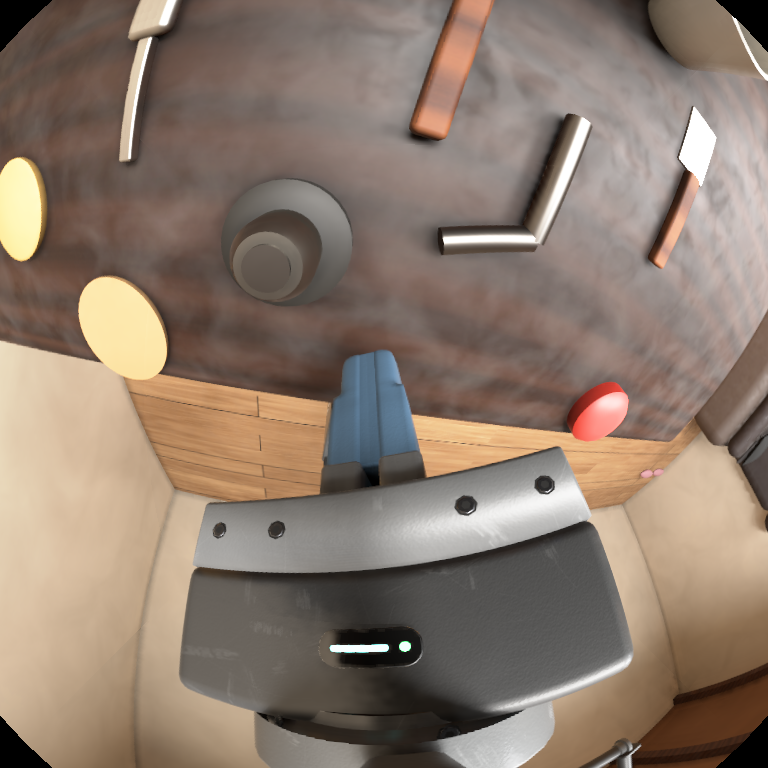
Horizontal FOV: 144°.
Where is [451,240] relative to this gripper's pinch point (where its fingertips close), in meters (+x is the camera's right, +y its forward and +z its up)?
(0.037, 0.009, 0.074)

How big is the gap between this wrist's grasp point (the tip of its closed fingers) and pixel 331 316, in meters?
0.074

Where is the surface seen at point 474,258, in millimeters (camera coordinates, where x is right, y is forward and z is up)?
(53, 162, 73)

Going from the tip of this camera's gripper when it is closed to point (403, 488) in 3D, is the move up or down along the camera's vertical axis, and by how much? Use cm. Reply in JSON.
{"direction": "down", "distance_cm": 2.2}

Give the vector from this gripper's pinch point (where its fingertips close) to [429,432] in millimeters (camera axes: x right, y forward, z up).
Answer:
(210, 1240, -220)

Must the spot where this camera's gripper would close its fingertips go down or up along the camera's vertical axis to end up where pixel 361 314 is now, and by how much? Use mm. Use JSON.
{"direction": "up", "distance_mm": 44}

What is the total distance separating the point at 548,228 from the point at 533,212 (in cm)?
1.2

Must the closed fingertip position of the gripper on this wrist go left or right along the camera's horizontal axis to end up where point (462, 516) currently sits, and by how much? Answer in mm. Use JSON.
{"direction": "right", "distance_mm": 19}

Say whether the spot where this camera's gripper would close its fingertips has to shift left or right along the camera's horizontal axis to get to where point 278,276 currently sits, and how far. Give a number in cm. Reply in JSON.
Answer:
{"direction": "left", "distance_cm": 4.2}

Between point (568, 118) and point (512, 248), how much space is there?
86 mm

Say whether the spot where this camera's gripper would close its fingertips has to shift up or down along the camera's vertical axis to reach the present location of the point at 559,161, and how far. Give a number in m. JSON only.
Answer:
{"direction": "up", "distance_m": 0.116}

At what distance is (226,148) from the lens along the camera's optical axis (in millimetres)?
109

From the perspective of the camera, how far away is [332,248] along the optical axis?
142mm

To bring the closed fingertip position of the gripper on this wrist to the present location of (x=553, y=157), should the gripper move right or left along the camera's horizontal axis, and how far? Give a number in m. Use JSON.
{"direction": "right", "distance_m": 0.092}

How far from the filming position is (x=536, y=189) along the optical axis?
0.435 feet

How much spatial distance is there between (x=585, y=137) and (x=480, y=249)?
9.2cm

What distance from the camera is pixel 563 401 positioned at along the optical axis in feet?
0.820

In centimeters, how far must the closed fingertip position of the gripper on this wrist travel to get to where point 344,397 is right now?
3.2

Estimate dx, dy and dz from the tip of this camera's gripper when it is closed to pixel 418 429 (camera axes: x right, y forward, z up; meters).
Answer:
(0.157, 1.220, -0.202)

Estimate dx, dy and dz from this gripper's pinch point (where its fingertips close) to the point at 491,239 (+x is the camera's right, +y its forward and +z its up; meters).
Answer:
(0.058, 0.008, 0.076)
